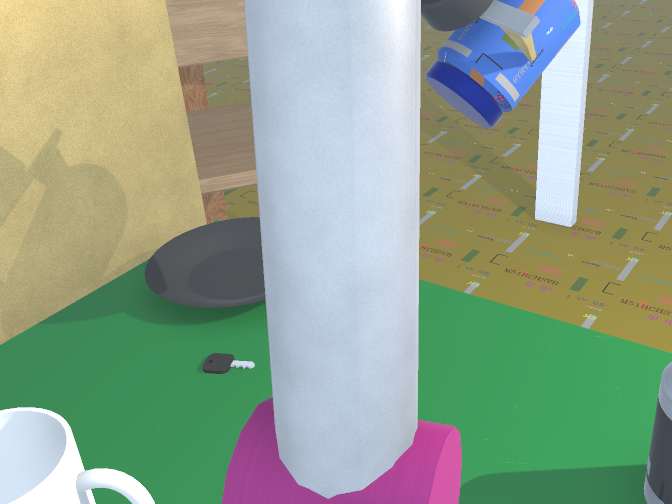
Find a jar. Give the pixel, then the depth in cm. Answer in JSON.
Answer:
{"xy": [496, 62], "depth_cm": 53.1}

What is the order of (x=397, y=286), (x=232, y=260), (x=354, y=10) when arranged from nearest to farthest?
(x=354, y=10) < (x=397, y=286) < (x=232, y=260)

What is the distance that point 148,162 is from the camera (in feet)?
2.702

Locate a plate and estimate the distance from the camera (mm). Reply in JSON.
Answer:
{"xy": [211, 265], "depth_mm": 781}

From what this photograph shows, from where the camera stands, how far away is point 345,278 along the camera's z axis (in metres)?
0.251

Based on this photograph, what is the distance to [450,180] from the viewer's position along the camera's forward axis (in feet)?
7.868

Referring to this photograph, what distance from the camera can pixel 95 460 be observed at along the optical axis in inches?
21.78

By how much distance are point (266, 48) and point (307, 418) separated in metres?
0.129

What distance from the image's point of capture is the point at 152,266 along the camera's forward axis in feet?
2.487

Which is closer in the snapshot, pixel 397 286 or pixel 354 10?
pixel 354 10

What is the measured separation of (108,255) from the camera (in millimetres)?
810

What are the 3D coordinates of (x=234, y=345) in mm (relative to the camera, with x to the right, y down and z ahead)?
(-88, 81, 663)

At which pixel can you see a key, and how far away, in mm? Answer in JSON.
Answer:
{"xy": [223, 363], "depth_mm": 636}

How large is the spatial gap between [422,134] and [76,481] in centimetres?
246.7

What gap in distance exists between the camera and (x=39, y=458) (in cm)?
45.1

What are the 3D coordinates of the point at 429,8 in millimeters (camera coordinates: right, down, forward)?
(61, -159, 497)

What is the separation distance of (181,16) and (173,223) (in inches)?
35.25

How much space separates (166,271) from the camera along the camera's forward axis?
760 mm

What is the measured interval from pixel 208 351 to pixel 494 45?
34.3cm
